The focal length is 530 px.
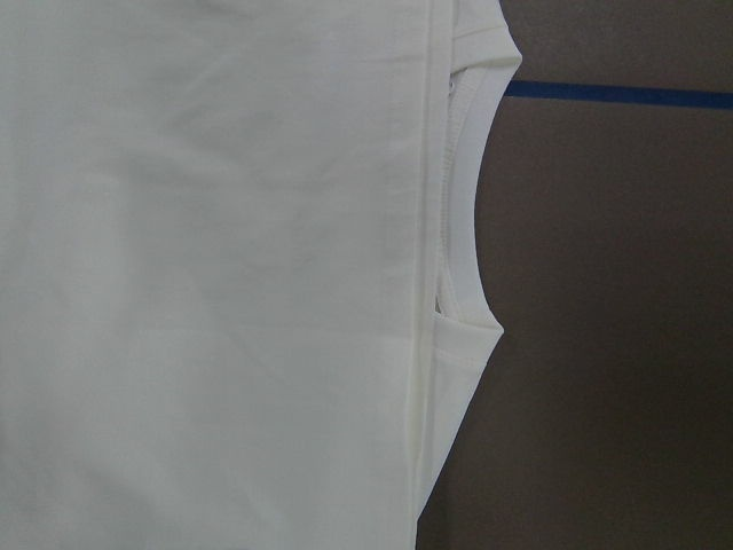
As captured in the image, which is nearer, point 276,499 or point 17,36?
point 276,499

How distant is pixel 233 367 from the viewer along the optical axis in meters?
0.32

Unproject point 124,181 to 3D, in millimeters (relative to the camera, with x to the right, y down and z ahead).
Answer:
(-150, -57, 327)

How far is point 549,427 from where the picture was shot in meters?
0.31

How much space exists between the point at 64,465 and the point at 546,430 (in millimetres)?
288

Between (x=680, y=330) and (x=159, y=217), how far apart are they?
0.32m

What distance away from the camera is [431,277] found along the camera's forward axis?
1.035 feet

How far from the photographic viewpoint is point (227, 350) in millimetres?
318

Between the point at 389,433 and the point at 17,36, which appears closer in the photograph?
the point at 389,433

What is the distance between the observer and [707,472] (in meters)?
0.31

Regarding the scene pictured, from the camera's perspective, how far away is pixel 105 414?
1.045ft

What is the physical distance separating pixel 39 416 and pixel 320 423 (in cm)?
17.2

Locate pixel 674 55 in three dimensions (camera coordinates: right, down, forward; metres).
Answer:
(0.186, -0.132, 0.320)

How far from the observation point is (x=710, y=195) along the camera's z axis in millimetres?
314

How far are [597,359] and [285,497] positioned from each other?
20.0cm

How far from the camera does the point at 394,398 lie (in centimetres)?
31.2

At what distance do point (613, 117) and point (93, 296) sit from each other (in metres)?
0.33

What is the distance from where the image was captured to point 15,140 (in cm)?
33.1

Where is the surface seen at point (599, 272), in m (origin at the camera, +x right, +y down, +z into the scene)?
(0.137, -0.001, 0.314)

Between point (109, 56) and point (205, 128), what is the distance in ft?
0.26
